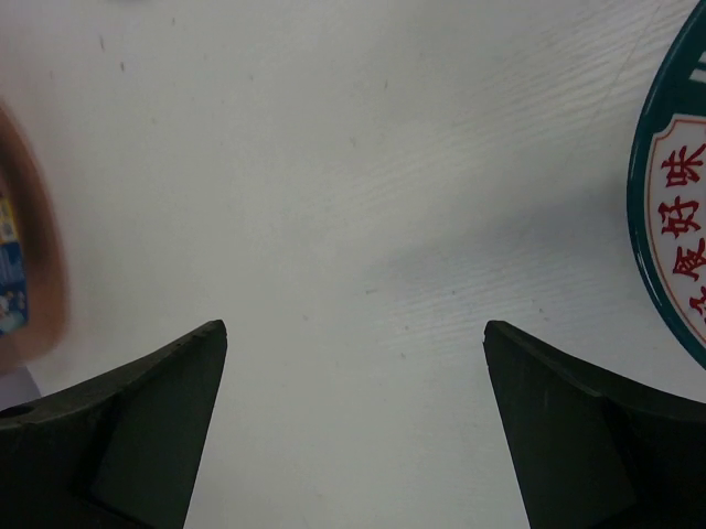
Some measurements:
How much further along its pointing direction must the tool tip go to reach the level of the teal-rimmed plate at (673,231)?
3.1 centimeters

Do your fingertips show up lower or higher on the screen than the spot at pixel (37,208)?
lower

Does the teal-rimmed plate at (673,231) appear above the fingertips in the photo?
yes

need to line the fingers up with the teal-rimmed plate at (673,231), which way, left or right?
right

